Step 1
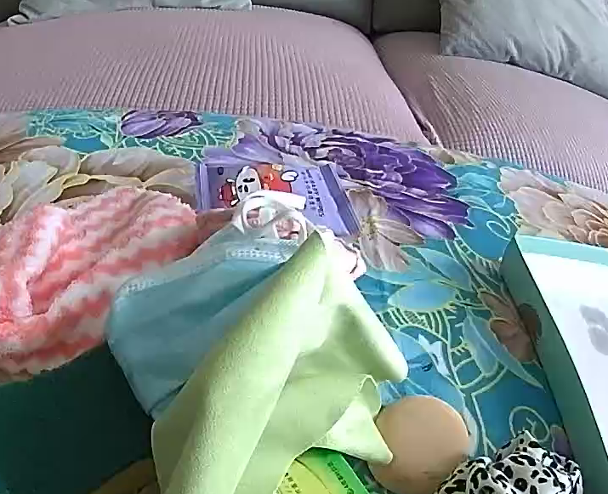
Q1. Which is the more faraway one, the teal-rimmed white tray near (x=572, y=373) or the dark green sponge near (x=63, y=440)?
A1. The teal-rimmed white tray

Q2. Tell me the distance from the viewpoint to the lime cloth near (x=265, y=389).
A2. 15.2 cm

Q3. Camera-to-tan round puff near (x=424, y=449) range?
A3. 21.7 cm

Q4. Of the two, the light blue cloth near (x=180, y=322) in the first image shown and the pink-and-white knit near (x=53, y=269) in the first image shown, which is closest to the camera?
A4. The light blue cloth

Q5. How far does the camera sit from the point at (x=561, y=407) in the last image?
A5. 26.0 cm

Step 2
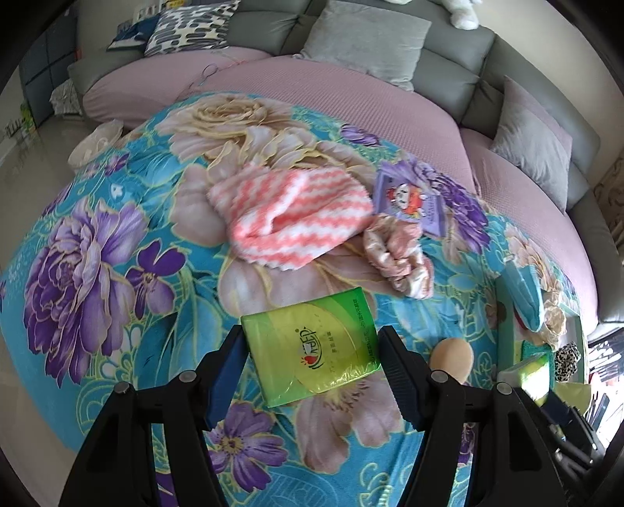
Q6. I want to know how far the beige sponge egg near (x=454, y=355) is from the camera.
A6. 18.8 cm

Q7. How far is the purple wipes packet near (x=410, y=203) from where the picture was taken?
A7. 26.0 cm

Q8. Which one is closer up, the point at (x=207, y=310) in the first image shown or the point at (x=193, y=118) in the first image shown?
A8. The point at (x=207, y=310) in the first image shown

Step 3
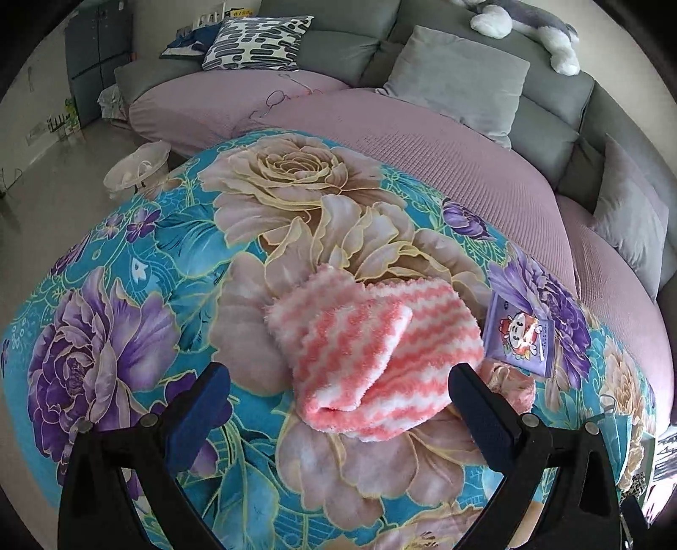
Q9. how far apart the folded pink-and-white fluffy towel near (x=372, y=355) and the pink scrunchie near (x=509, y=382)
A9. 11.7 cm

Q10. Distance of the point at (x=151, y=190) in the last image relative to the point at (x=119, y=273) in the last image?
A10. 12.8 cm

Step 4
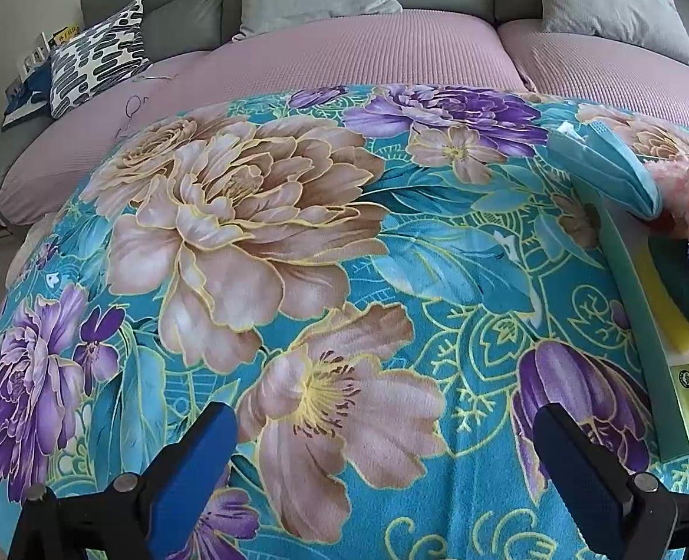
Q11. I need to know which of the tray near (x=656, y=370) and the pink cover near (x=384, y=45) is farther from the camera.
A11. The pink cover

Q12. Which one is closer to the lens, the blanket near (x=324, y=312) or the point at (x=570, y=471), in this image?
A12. The point at (x=570, y=471)

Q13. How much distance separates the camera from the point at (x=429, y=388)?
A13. 17.9 cm

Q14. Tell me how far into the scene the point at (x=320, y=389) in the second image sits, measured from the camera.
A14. 10.4 cm

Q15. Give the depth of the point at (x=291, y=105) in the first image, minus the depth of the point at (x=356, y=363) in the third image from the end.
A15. 42.0 cm

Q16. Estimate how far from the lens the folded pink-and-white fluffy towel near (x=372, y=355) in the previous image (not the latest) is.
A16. 14.9 cm

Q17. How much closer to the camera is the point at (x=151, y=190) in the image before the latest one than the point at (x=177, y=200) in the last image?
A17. 7.2 cm

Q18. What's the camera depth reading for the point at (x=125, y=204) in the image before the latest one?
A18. 23.2 cm

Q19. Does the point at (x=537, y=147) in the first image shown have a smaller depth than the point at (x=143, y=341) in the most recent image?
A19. No

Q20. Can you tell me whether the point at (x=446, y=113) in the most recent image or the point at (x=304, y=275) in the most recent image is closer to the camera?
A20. The point at (x=304, y=275) in the most recent image

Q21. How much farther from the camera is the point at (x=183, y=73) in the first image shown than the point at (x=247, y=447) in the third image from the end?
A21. 42.5 cm

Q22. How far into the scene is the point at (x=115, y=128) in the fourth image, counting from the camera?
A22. 64.1 cm

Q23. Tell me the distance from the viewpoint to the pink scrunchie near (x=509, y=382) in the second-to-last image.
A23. 16.0 cm

